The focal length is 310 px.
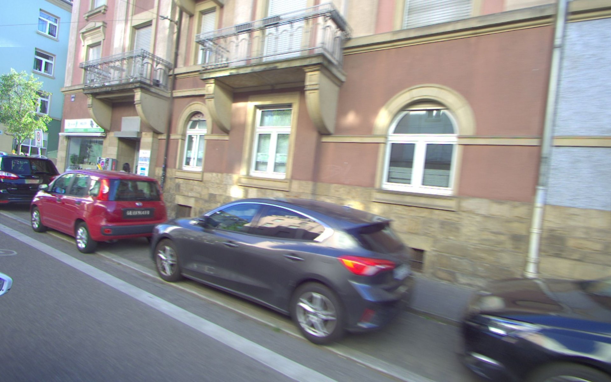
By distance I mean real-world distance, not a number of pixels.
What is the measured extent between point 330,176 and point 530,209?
13.5ft

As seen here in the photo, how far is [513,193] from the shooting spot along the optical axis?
18.9 feet

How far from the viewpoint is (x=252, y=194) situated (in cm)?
871

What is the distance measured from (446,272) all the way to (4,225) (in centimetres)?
1026

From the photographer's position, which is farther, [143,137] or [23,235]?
[143,137]

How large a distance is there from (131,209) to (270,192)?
3330mm

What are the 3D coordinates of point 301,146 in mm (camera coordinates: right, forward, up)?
(-137, 7932, 1290)

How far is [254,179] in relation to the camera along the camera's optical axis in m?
8.65

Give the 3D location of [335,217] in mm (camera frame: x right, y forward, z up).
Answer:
(334, 3627, -201)

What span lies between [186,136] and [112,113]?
4.35 meters

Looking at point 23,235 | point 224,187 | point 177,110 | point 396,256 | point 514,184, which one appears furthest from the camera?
point 177,110

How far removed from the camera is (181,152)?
10922 millimetres

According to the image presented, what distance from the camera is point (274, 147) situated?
8725mm

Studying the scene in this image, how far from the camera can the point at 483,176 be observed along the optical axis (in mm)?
6037

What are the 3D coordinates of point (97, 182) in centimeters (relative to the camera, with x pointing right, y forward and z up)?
(-400, 600, 31)

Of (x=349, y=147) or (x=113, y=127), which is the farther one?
(x=113, y=127)

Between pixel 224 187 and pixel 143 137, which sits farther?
pixel 143 137

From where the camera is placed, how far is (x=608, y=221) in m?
5.07

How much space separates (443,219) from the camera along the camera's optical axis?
6355 mm

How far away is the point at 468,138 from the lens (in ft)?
20.3

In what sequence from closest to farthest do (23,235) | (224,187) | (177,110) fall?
(23,235), (224,187), (177,110)

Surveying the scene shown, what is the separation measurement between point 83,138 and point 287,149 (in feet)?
39.0

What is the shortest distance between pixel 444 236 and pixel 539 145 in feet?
7.41
